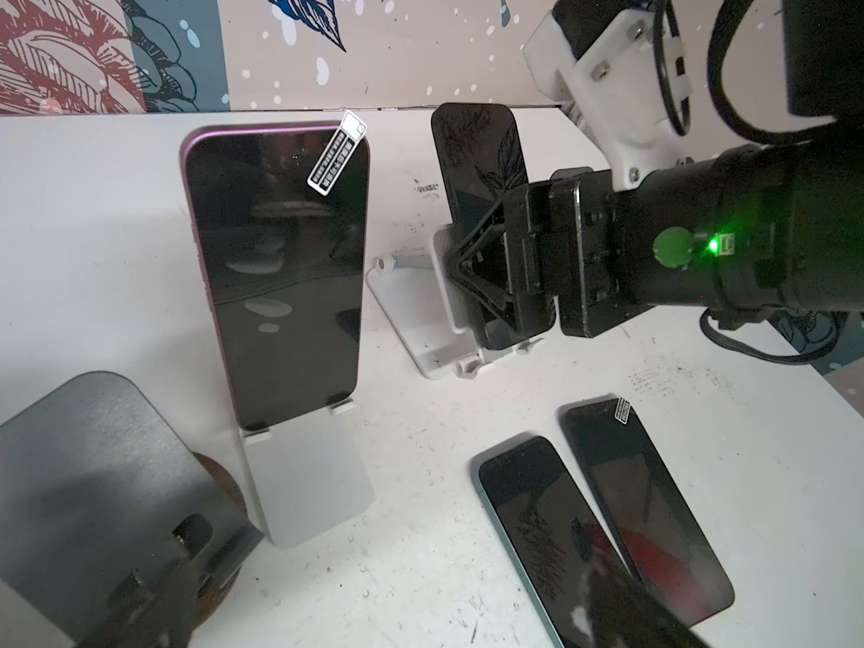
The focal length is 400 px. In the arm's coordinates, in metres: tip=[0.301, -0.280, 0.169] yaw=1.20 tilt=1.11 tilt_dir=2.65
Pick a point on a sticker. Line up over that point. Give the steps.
Sticker: at (337, 153)
Going straight down, the gripper lands at: (313, 622)
Error right in the picture: about -0.022 m (measured in the arm's xy plane; from this camera angle, the point appears right of the landing spot)
Error up in the picture: about 0.134 m
Picture right, in the arm's axes = (cos(yaw), sin(yaw)) = (cos(1.20), sin(1.20)) = (0.362, 0.932)
Picture up, in the arm's axes = (-sin(yaw), cos(yaw)) = (-0.932, 0.362)
Move = error right * picture right + error up * picture up = -0.022 * (0.362, 0.932) + 0.134 * (-0.932, 0.362) = (-0.133, 0.028) m
Target = tip + move = (0.301, -0.280) + (-0.133, 0.028) = (0.168, -0.252) m
Length of the move = sqrt((-0.133)^2 + 0.028^2) = 0.136 m
Lined up already (within 0.02 m)? 0.136 >= 0.02, so no
